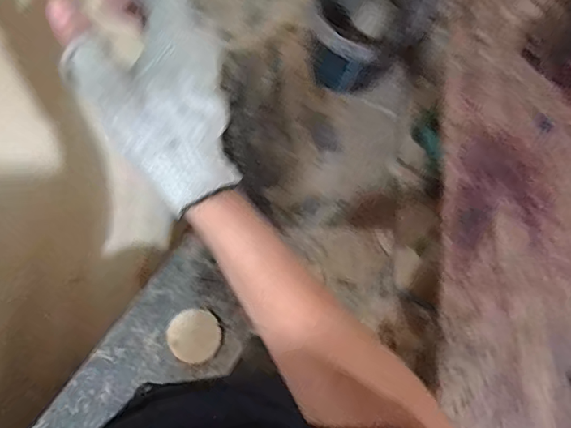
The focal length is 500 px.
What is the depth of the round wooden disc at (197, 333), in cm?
135.7
